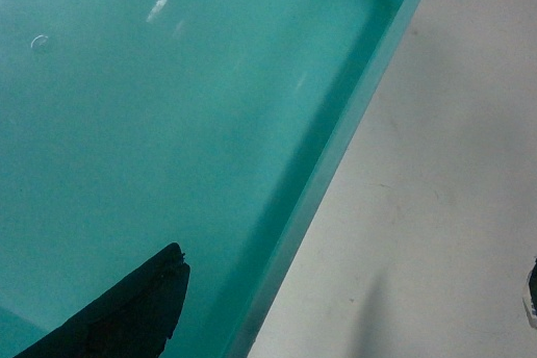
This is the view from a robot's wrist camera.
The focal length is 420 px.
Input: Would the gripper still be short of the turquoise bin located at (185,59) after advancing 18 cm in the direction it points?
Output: nope
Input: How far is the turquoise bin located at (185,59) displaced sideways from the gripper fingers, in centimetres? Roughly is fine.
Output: Should be 8 cm to the left.
